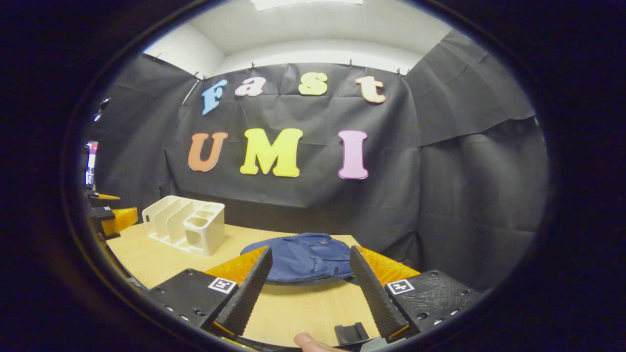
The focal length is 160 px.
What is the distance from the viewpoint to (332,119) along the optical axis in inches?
33.47

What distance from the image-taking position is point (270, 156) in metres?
0.86

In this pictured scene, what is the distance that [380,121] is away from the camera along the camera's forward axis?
2.563ft

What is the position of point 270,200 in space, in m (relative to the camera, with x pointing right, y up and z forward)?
(-0.212, -0.058, 0.846)

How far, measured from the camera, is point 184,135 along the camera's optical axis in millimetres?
811

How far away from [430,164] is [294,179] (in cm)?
74.9

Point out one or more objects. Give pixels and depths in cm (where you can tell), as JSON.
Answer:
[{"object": "bookshelf", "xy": [186, 225], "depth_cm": 42.0}, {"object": "blue schoolbag", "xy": [303, 264]}]

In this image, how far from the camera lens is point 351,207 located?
2.735ft

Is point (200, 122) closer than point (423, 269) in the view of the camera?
No

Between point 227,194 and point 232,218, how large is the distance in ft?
0.53

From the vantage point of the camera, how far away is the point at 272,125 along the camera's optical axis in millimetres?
861

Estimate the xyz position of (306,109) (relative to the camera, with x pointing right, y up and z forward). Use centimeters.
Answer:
(-2.0, 56.0, 86.0)

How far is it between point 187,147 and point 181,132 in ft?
0.51

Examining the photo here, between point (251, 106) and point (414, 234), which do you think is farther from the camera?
point (251, 106)

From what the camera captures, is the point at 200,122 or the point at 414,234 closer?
the point at 414,234

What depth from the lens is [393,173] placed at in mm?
796

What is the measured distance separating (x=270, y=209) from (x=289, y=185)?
18.4 cm

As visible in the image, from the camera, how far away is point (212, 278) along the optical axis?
6.3 cm
